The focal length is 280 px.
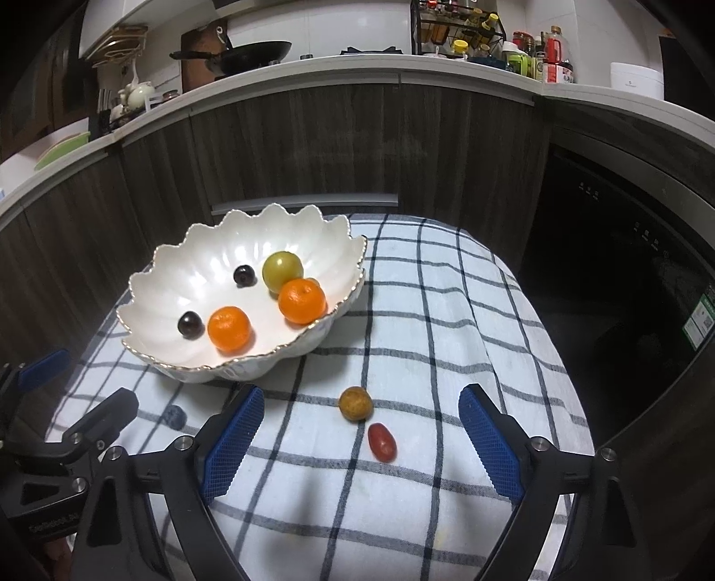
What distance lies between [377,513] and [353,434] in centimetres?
6.5

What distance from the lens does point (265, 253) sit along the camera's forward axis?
372 millimetres

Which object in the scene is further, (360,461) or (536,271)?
(536,271)

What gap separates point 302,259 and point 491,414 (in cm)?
31.8

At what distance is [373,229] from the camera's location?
43.2 centimetres

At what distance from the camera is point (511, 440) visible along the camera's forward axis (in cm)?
7.0

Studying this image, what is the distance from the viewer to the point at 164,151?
0.605 meters

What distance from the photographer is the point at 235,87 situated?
1.582 ft

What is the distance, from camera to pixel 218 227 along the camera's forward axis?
1.161 feet

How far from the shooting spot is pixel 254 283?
333 mm

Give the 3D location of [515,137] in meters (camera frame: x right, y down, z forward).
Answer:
(0.410, -0.451, 0.542)

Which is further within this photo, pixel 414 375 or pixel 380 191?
pixel 380 191

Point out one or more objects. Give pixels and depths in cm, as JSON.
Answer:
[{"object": "small yellow-brown fruit", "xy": [355, 403], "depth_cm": 19.3}]

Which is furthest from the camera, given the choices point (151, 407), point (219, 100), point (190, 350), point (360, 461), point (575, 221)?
point (219, 100)

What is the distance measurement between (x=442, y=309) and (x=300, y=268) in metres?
0.161

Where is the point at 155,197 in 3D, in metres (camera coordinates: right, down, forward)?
(-0.728, -0.391, 0.715)

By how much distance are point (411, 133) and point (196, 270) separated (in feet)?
1.917

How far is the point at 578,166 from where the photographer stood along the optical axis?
0.406 meters
